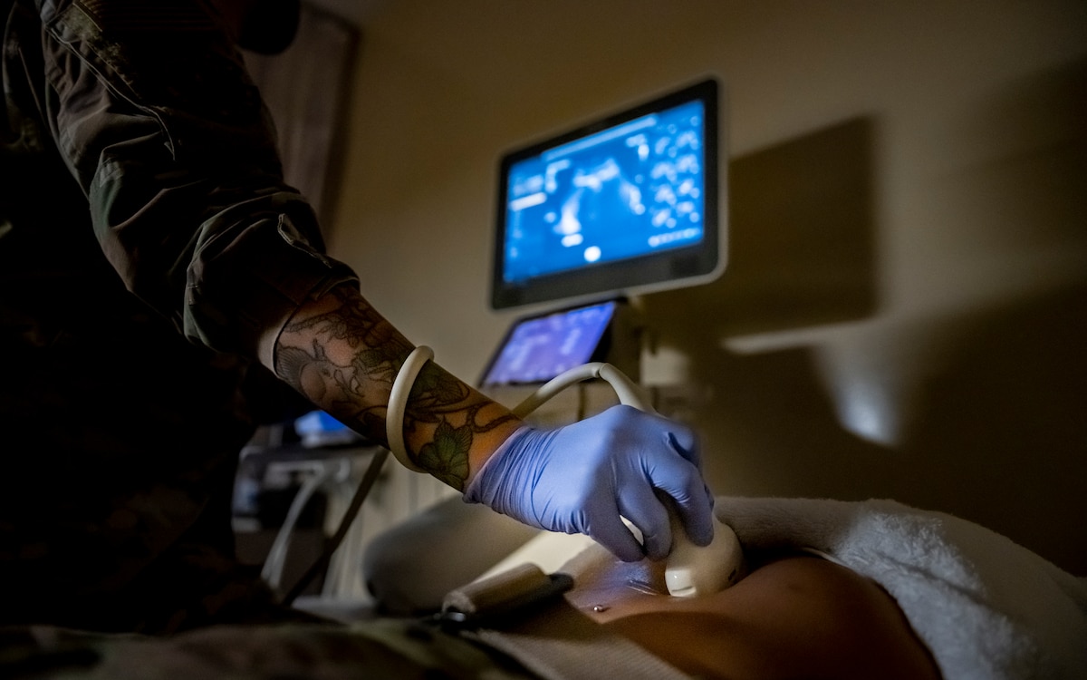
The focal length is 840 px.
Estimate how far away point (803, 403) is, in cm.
115.8
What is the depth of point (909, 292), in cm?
109.9
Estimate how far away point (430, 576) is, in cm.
103.7
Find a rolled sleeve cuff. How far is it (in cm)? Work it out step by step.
Position in the image: (255, 287)
Edges: (186, 331), (316, 250)
Apparent span = √((316 − 186)² + (331 − 250)²) = 153 px
Physical span ≈ 12.5 cm
Distance from the camera = focal length × physical span ÷ apparent span = 840 × 12.5 ÷ 153 = 68.6 cm
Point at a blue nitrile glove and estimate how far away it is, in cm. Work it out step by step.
Position in the image: (601, 480)
Edges: (477, 473), (707, 489)
Apparent span = √((707 − 477)² + (489 − 473)²) = 231 px
Physical span ≈ 17.4 cm
Distance from the camera = focal length × physical span ÷ apparent span = 840 × 17.4 ÷ 231 = 63.3 cm
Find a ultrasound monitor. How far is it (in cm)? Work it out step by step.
Position in the image: (613, 205)
Edges: (494, 274), (722, 135)
Apparent span = √((722 − 494)² + (274 − 135)²) = 267 px
Physical span ≈ 40.5 cm
Distance from the camera = focal length × physical span ÷ apparent span = 840 × 40.5 ÷ 267 = 127.4 cm
